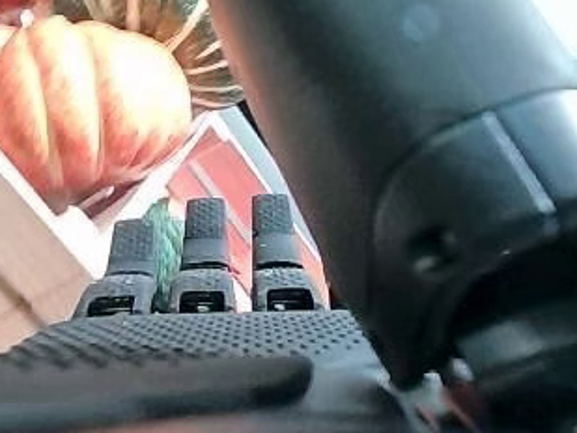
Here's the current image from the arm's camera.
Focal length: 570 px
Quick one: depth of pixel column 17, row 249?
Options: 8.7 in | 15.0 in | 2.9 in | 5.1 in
15.0 in
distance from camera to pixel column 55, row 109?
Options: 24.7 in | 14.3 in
14.3 in
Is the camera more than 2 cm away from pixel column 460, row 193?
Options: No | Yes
Yes
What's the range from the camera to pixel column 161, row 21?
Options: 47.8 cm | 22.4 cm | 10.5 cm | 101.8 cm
47.8 cm
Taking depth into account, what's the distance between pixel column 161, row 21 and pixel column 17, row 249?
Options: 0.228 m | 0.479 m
0.228 m
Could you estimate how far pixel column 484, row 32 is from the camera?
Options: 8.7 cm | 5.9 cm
5.9 cm
